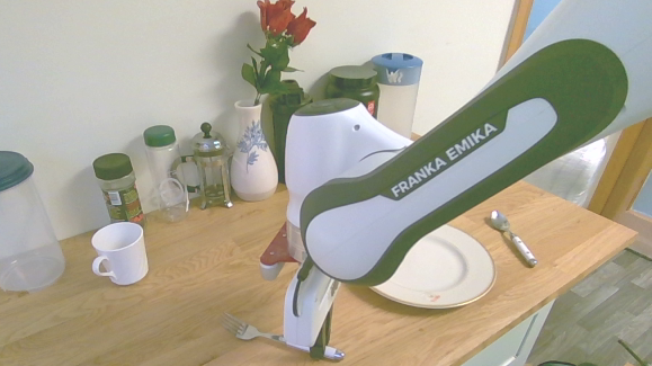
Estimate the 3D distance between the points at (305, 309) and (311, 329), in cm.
2.6
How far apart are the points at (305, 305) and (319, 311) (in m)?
0.035
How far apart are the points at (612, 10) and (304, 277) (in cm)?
32.3
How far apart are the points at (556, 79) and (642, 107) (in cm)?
5.8
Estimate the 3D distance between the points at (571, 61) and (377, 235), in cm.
16.2
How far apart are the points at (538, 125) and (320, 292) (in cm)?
28.1
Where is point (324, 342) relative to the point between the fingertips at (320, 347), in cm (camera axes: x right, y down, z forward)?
0.4, -1.2, -2.7
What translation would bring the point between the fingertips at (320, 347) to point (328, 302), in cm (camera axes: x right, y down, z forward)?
0.4, -7.6, -9.2
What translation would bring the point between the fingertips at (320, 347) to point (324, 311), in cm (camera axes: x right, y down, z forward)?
-0.1, -6.7, -10.2
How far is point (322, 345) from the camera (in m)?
0.615
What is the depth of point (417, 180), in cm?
31.4
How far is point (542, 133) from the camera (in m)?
0.271
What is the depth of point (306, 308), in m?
0.477
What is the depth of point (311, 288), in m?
0.480
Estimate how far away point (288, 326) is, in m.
0.494
